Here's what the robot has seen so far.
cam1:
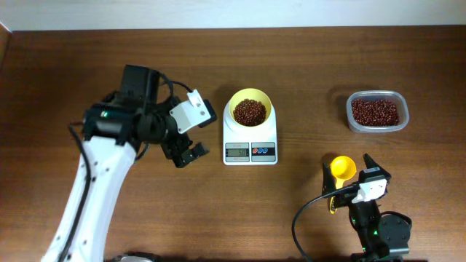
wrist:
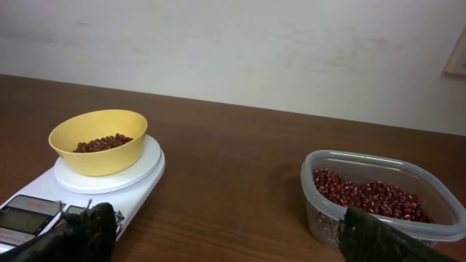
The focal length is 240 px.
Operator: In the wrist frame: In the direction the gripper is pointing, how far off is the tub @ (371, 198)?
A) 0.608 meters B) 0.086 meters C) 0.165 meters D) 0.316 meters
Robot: C) 0.165 meters
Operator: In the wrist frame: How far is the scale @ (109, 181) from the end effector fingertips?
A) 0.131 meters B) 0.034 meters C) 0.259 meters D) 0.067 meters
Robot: C) 0.259 meters
